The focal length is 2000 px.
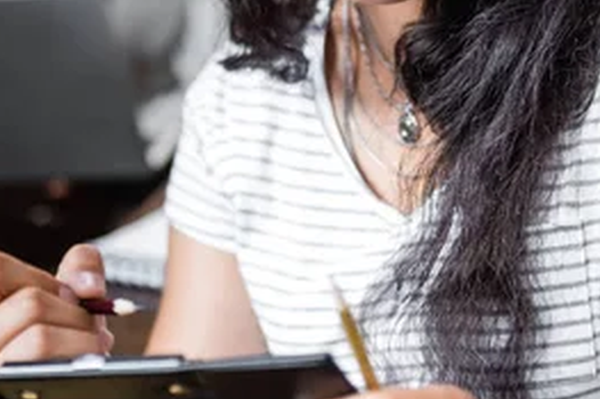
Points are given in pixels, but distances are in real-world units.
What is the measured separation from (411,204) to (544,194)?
0.08m

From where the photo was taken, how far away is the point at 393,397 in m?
0.75

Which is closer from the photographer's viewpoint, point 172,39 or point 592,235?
point 592,235

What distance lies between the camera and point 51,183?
187cm

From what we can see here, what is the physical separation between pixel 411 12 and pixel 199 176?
6.6 inches

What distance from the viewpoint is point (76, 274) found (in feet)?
3.21

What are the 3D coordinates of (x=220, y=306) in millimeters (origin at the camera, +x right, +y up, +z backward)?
(-45, -60, -1131)

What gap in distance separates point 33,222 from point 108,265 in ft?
1.49

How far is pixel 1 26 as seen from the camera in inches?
69.3

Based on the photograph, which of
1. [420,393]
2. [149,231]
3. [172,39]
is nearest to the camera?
[420,393]

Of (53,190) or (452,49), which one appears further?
(53,190)

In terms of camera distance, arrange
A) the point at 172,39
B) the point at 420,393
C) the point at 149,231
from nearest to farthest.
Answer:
1. the point at 420,393
2. the point at 149,231
3. the point at 172,39

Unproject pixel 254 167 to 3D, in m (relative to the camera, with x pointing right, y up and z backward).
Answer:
(-0.03, 0.02, -1.10)

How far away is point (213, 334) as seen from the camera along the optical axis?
1.13 meters

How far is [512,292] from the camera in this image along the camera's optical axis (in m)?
0.99

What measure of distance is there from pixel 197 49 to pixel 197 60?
0.02 metres

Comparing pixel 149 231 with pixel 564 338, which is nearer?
pixel 564 338

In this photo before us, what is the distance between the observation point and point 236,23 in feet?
3.75

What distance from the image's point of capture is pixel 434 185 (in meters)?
1.02

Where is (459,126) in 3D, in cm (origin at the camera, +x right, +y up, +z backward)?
(8, 4, -102)

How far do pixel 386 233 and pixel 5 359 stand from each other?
213 millimetres

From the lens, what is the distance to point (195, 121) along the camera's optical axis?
1160 millimetres

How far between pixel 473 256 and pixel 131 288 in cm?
32
